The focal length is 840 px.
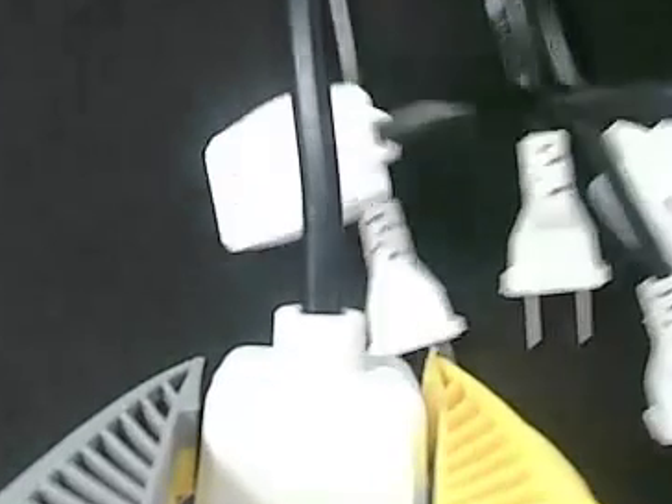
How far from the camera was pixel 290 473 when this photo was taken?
0.356 ft

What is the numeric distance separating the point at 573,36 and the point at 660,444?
10.8cm

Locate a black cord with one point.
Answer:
[305,43]

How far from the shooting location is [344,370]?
0.11m

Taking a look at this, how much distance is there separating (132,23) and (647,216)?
0.475 feet

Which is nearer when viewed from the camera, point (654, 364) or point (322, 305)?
point (322, 305)

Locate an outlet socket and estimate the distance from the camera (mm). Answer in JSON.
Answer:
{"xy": [301, 501], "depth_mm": 109}

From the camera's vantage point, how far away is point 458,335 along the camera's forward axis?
0.22 m

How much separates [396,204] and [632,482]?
0.09 meters

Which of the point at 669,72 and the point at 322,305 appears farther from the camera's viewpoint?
the point at 669,72

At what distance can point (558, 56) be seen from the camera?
21.8 centimetres

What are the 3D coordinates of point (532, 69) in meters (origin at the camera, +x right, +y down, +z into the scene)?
(0.050, -0.047, 0.219)

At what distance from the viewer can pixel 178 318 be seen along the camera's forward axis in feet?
0.74

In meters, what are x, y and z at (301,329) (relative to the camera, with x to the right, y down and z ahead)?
(-0.005, 0.011, 0.115)

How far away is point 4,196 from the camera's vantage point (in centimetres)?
23.0

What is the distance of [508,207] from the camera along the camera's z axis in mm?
226

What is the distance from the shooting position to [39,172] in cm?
23.0

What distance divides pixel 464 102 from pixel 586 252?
52mm

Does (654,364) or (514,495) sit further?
(654,364)
